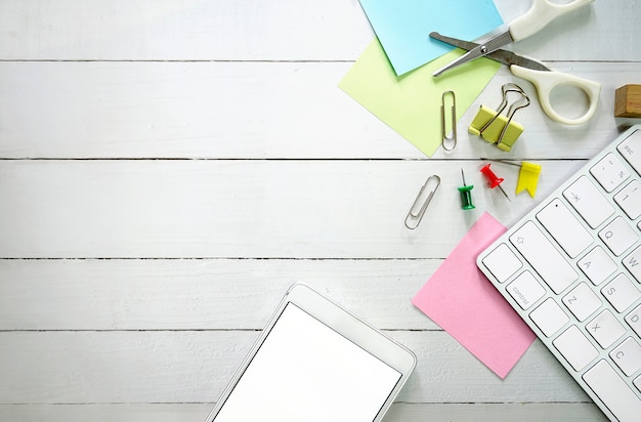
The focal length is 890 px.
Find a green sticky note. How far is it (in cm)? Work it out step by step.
Position in the image: (415, 92)
Edge pixels: (339, 86), (480, 92)
Size in the image = √((480 - 339)² + (92 - 86)²) = 141 px
Real size ≈ 8.1 cm
Depth = focal length · real size / size in the image = 890 · 8.1 / 141 = 51.1 cm
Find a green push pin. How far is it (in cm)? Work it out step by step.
Position in the image: (466, 194)
Edge pixels: (462, 169), (468, 209)
Size in the image = √((468 - 462)² + (209 - 169)²) = 40 px
Real size ≈ 2.3 cm
Depth = focal length · real size / size in the image = 890 · 2.3 / 40 = 51.2 cm
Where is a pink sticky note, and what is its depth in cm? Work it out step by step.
Position in the image: (475, 303)
Edge pixels: (455, 248), (504, 377)
Size in the image = √((504 - 455)² + (377 - 248)²) = 138 px
Real size ≈ 7.9 cm
Depth = focal length · real size / size in the image = 890 · 7.9 / 138 = 50.9 cm
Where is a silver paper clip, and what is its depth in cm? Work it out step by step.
Position in the image: (454, 122)
Edge pixels: (449, 91), (449, 151)
Size in the image = 151 - 91 = 60 px
Real size ≈ 3.4 cm
Depth = focal length · real size / size in the image = 890 · 3.4 / 60 = 50.4 cm
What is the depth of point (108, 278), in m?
0.51
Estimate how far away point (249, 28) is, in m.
0.51
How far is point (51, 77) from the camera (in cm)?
50.9
